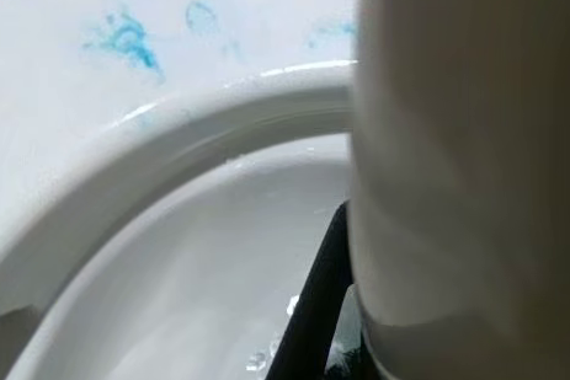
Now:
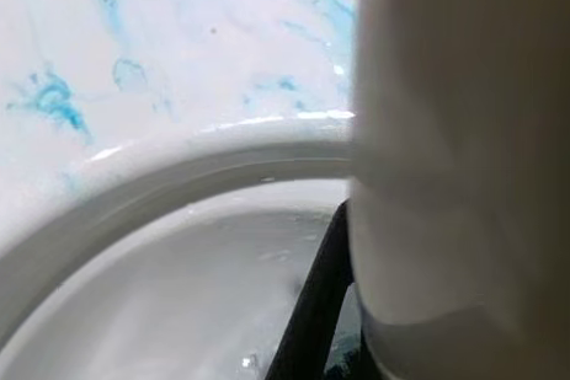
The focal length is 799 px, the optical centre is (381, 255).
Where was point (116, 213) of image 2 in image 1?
[181, 156]
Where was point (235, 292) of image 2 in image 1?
[287, 244]
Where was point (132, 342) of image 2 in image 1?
[188, 288]
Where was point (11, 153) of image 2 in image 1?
[87, 91]
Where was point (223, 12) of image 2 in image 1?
out of view
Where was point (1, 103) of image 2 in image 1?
[79, 44]
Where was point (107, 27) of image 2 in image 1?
out of view
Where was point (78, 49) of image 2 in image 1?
out of view
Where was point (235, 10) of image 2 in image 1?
out of view
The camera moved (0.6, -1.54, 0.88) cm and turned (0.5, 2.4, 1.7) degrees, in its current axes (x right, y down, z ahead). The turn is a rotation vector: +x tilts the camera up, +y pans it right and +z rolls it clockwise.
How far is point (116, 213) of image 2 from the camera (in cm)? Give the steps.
In image 1: (181, 156)
Lens distortion: small
Without the rotation = (181, 156) rotated by (-0.5, -2.4, -1.7) degrees = (142, 169)
Parallax in y = 169 - 213 = -44 px
Pixels from centre = 169 - 255 = -86 px
Depth = (focal length * move down - pixels from centre * move ahead) / parallax = (799 * (-1.54) - (-86) * 0.88) / (-44) = (-1230.46 - (-75.68)) / (-44) = -1154.78 / (-44) = 26.2 cm
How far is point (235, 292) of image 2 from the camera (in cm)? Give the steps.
In image 1: (287, 244)
Lens distortion: small
Without the rotation = (287, 244) rotated by (-0.5, -2.4, -1.7) degrees = (253, 254)
Parallax in y = 254 - 292 = -38 px
Pixels from centre = 254 - 255 = -1 px
Depth = (focal length * move down - pixels from centre * move ahead) / parallax = (799 * (-1.54) - (-1) * 0.88) / (-38) = (-1230.46 - (-0.88)) / (-38) = -1229.58 / (-38) = 32.4 cm
